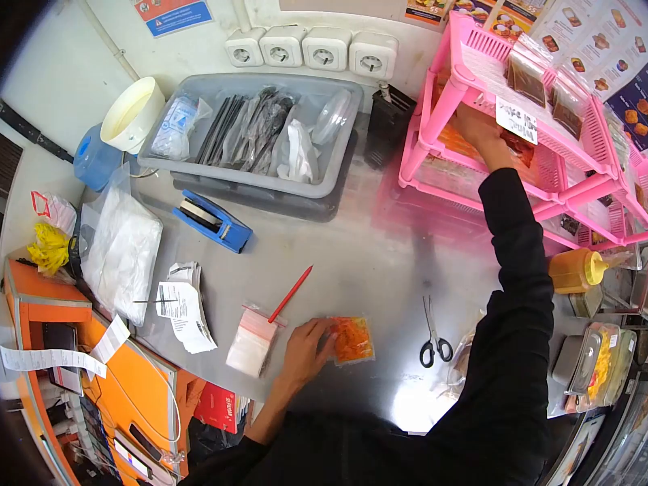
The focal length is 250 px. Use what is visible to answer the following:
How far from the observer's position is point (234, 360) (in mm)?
440

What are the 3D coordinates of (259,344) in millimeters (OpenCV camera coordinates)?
(-128, 195, 441)

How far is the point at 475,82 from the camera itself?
0.175 m

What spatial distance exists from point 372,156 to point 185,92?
0.552 metres

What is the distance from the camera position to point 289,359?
0.377m

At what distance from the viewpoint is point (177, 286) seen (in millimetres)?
450

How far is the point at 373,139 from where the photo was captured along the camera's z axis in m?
0.543

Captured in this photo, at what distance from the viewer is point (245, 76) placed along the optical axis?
0.496 metres

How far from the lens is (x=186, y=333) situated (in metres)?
0.447

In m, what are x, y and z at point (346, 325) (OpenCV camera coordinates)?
(0.040, 0.154, 0.444)

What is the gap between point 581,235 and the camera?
16.44 inches

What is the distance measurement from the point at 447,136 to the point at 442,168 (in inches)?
5.13

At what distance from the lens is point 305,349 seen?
14.40 inches

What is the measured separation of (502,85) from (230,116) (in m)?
0.565

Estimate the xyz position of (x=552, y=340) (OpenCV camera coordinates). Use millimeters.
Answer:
(587, 261, 402)

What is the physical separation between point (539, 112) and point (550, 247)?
461 mm

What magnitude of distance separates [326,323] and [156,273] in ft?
1.386

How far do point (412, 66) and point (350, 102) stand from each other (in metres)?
0.142
